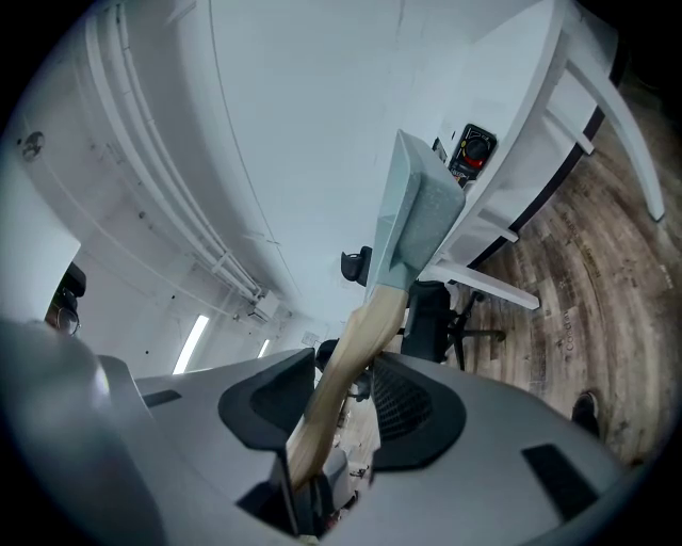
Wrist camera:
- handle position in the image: (362, 319)
